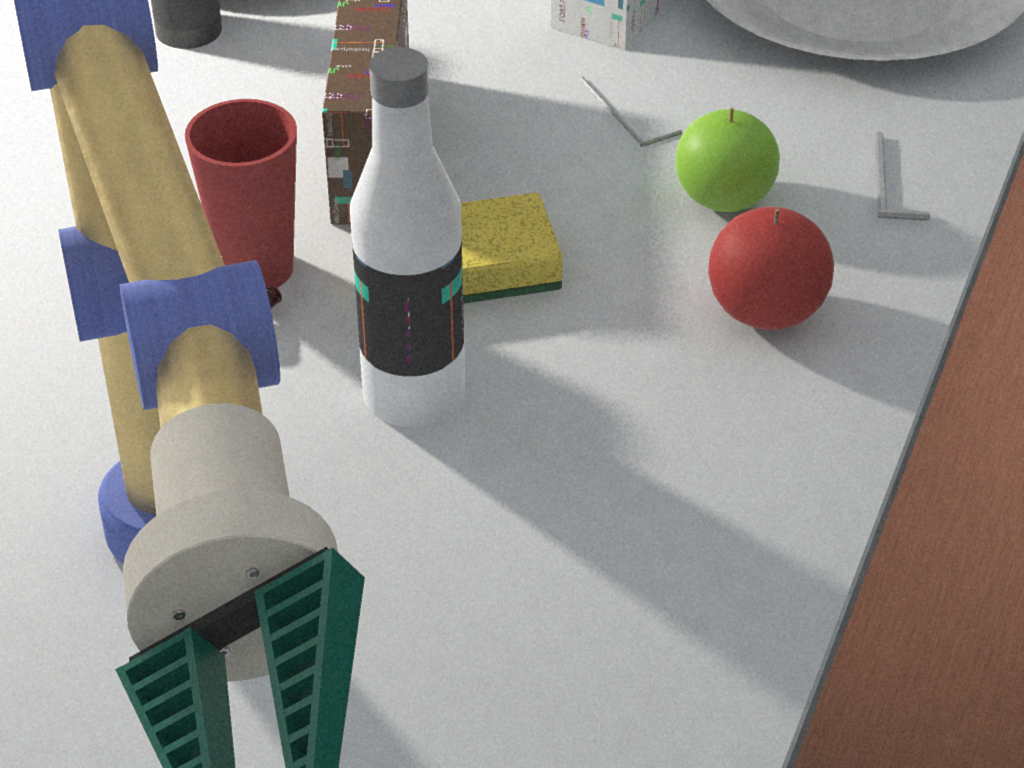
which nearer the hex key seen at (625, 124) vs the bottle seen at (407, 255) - the bottle
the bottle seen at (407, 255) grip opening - 6 centimeters
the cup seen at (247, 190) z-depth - 124 centimeters
